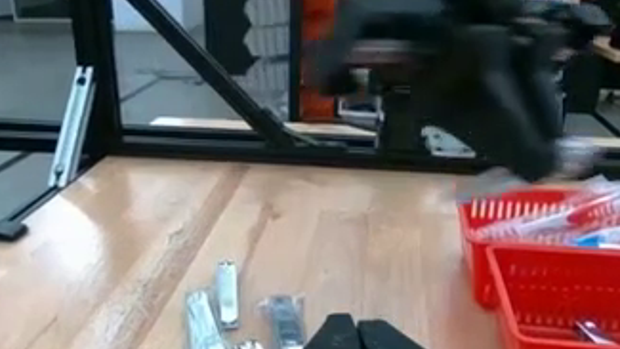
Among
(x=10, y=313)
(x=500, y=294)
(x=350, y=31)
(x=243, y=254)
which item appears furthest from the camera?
(x=243, y=254)

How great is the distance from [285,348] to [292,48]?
2317mm

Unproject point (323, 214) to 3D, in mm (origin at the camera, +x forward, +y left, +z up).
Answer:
(598, -13, -40)

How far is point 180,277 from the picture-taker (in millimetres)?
476

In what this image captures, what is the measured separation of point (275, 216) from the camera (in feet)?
1.940

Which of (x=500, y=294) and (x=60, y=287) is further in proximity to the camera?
(x=60, y=287)

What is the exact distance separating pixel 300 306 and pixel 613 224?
231 millimetres

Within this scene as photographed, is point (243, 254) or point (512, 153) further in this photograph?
point (243, 254)

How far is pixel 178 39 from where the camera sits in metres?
0.716

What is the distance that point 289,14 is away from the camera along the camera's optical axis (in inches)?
102.77

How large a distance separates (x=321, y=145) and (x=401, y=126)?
0.309ft

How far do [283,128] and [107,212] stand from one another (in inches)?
9.38

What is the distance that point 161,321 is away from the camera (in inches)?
16.45

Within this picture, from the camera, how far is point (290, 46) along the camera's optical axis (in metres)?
2.622

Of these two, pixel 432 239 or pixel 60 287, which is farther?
pixel 432 239

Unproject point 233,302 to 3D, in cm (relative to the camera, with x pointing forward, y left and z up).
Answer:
(43.6, 5.5, -9.2)

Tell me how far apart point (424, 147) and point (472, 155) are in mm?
54

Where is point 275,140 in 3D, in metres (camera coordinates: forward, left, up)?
(0.737, 0.041, 0.039)

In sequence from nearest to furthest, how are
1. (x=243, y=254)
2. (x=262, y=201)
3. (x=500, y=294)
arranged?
1. (x=500, y=294)
2. (x=243, y=254)
3. (x=262, y=201)

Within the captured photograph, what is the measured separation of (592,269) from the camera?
0.414 m

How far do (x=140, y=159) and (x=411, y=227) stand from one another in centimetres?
35.1

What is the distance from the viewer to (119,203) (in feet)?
2.017

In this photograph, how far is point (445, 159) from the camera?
2.312 feet
